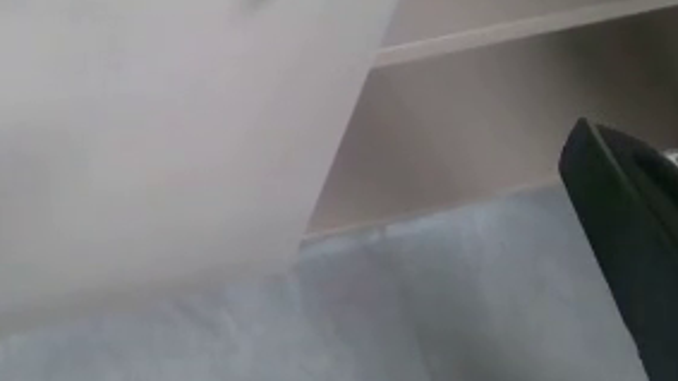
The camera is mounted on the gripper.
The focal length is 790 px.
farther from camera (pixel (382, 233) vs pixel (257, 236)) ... Pixel (382, 233).
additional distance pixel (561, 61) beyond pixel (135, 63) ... 457 mm.
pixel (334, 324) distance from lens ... 738 mm.
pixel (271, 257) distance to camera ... 603 mm.
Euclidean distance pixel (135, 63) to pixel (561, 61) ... 534 mm.
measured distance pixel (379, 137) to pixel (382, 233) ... 140 mm.
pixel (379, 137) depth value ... 673 mm.
